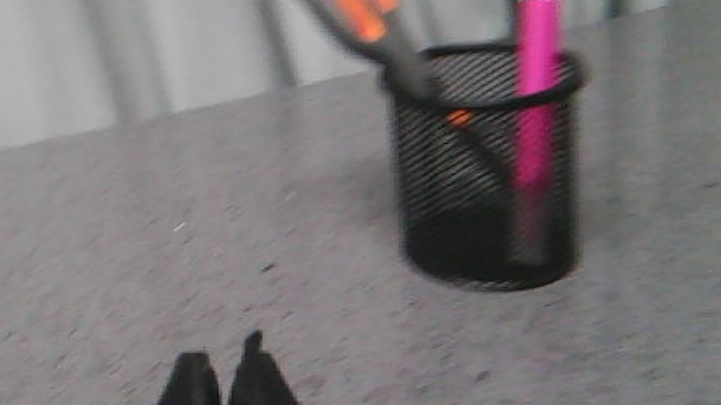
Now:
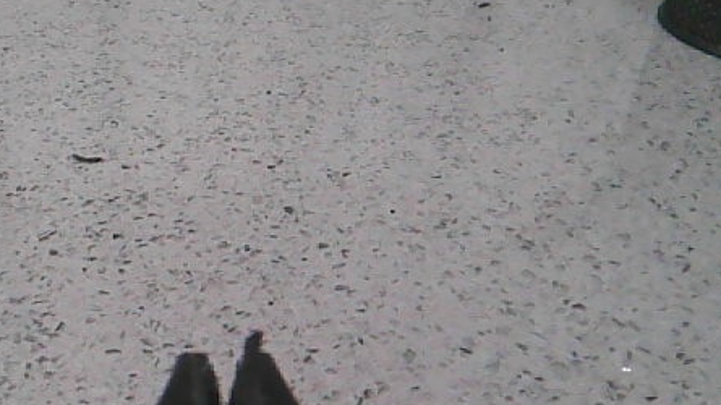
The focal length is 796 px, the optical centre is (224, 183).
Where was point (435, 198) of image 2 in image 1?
out of view
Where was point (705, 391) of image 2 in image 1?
out of view
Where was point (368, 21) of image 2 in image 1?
[177, 305]
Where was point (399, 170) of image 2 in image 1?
out of view
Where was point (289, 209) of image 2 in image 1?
out of view
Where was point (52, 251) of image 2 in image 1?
out of view
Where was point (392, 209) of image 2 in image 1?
out of view
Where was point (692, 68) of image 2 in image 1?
[431, 300]
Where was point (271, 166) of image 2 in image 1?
out of view
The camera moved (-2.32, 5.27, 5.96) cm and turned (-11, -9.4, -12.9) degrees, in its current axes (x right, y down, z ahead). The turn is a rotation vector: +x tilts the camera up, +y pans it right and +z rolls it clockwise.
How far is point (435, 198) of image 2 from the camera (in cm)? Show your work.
Same point in image 1: out of view, so can't triangulate
Depth ≈ 23.0 cm
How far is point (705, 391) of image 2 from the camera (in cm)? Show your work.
Same point in image 1: out of view, so can't triangulate
Depth ≈ 17.1 cm
